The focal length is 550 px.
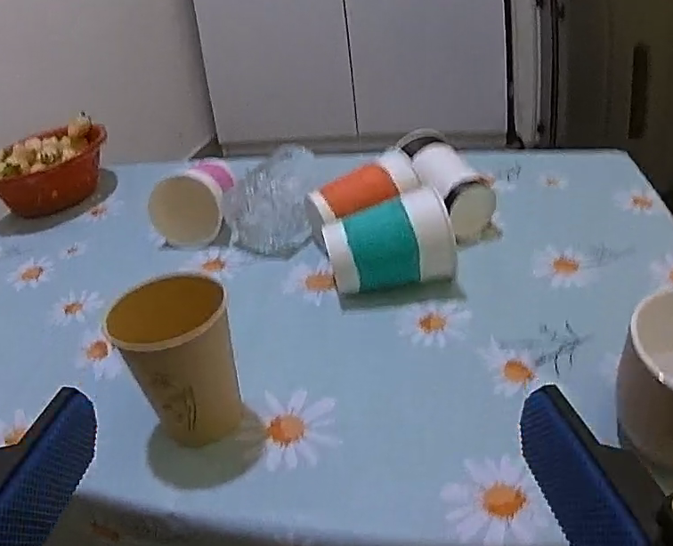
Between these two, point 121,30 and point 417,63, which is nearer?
point 121,30

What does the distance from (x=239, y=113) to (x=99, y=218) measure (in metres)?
1.322

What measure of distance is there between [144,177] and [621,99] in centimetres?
104.4

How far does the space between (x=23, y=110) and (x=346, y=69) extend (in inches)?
41.02

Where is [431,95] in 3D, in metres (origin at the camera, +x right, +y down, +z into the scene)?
(0.311, -0.569, 1.686)

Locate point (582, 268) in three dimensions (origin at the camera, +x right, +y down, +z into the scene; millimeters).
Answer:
(203, -2, 420)

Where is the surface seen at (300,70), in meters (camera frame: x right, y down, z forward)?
(-0.114, -0.662, 1.704)

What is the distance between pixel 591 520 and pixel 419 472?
0.213 meters

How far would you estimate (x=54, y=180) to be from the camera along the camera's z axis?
1.919ft

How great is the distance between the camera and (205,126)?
1.857m

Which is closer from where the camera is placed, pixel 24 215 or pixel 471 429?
pixel 471 429

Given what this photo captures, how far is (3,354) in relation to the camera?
39.5 cm

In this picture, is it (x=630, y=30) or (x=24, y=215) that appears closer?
(x=24, y=215)

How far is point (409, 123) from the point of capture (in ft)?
5.742

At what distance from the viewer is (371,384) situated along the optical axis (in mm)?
344

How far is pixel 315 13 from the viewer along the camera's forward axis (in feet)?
5.220

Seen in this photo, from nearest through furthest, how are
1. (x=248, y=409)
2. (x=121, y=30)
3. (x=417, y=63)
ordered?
1. (x=248, y=409)
2. (x=121, y=30)
3. (x=417, y=63)

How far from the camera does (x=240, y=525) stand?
0.862 feet

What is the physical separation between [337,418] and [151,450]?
11.5cm

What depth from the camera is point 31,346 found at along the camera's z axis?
40.2 centimetres

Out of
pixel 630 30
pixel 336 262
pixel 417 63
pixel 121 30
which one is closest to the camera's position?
pixel 336 262

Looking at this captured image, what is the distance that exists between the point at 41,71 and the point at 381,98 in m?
1.069

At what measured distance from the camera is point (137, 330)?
0.979 feet
